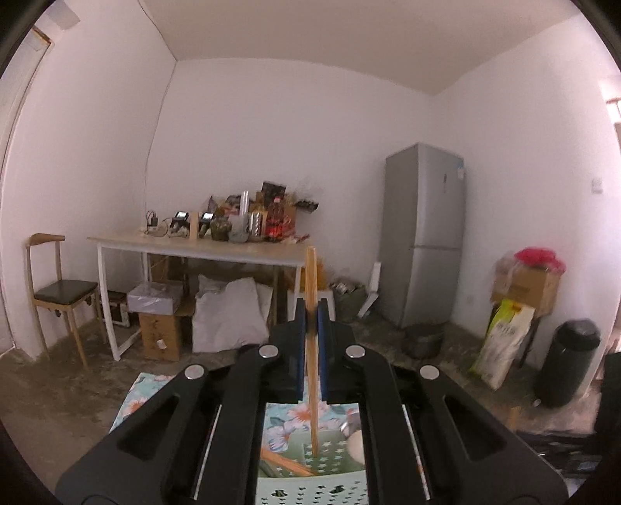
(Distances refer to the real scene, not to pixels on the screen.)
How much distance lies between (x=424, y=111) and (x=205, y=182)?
2749mm

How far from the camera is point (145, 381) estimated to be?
1.190 ft

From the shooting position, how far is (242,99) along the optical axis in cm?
212.5

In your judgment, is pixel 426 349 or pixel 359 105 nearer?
pixel 426 349

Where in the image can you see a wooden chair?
[58,291]

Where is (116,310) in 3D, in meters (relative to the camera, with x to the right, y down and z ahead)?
(-1.469, 0.477, 1.303)

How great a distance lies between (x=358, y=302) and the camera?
2.17 m

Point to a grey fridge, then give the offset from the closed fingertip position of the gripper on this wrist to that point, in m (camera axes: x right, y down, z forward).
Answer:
[427,233], offset (0.987, -0.153, 1.735)

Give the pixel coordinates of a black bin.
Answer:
[567, 361]

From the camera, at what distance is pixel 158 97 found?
1.87 metres

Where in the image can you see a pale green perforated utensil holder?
(311,490)

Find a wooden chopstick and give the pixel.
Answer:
(311, 279)

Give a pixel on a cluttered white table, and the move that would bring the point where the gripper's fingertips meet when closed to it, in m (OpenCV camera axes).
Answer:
[194,248], offset (-0.516, -0.028, 0.836)

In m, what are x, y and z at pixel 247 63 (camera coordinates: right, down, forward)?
(-0.748, -2.137, 2.099)

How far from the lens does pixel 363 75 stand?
2.33 metres

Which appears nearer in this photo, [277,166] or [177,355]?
[177,355]

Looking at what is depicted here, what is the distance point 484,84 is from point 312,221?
2396 millimetres

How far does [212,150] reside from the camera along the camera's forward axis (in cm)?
211.1

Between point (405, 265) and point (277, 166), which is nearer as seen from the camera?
point (405, 265)

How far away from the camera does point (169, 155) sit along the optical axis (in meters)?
2.04

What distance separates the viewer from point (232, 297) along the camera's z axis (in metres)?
1.47

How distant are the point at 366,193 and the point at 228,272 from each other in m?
1.56

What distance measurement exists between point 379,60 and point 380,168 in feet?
4.41
